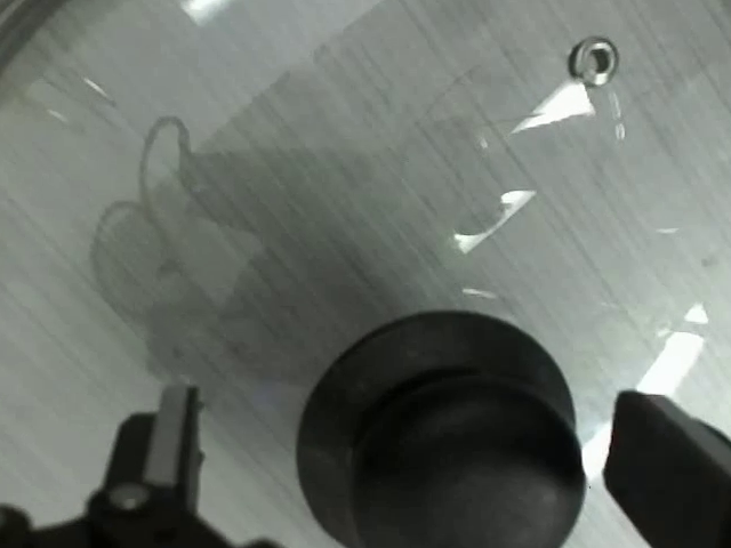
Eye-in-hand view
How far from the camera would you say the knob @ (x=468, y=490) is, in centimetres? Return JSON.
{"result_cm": 15.9}

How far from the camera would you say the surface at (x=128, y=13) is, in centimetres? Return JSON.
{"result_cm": 18.6}

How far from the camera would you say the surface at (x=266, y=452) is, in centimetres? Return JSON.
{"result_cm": 21.6}

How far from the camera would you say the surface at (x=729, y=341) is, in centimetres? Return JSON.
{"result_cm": 23.4}

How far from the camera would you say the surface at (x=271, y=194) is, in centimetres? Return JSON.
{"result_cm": 20.2}

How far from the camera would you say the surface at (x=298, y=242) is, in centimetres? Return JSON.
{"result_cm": 20.6}

